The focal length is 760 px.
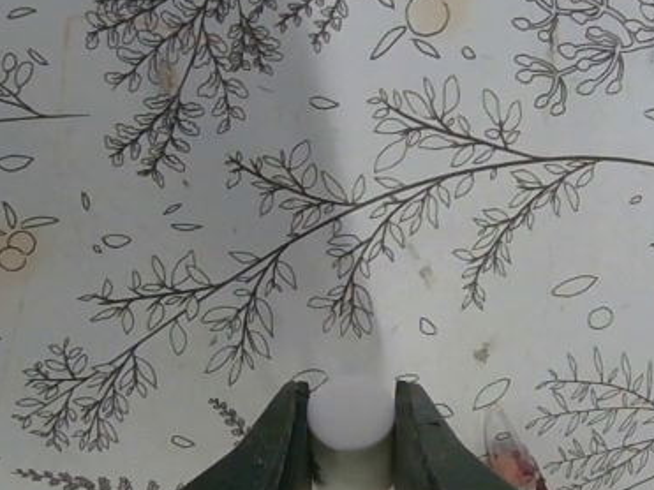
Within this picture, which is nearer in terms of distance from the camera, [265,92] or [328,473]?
[328,473]

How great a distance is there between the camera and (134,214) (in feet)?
0.507

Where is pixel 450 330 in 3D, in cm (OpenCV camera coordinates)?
(2.8, 2.0, 17.2)

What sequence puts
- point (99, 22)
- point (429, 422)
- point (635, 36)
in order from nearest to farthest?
point (429, 422) → point (99, 22) → point (635, 36)

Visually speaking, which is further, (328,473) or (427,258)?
(427,258)

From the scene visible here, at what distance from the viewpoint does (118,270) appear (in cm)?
15.6

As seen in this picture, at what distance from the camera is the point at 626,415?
0.609 ft

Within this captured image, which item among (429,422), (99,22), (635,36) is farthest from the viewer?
(635,36)

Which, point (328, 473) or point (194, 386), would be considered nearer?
point (328, 473)

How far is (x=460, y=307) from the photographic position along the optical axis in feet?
0.563

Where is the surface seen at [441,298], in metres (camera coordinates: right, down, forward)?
(0.026, 0.012, 0.170)

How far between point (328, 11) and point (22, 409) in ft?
0.335

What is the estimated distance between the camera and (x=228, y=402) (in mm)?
165

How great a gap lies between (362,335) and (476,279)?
0.029 metres

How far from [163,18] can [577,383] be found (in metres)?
0.124

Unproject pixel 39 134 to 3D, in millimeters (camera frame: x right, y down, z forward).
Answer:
(-54, -21, 148)

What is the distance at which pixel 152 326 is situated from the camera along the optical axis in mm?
159

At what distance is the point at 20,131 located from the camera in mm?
148

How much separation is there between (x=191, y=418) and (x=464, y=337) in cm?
6.4

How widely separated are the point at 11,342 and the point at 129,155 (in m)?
0.045

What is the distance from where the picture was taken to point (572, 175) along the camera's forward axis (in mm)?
171

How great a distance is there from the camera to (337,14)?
155 mm

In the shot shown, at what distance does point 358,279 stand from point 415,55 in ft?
0.157
